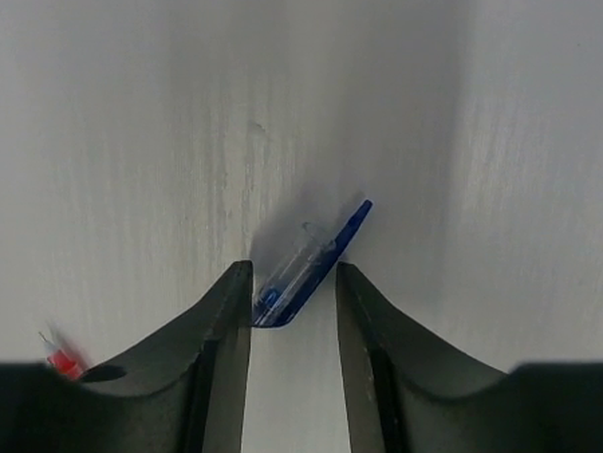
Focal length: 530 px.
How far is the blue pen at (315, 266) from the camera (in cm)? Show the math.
Real span ≈ 1.1 cm
Edge pixels: (296, 253), (327, 274)
Span in the image = √((327 − 296)² + (274 − 253)²) = 37 px
Depth = focal length × real span / span in the image = 530 × 1.1 / 37 = 15.8 cm
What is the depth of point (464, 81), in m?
0.129
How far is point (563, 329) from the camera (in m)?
0.144
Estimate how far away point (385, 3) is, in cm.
12.7
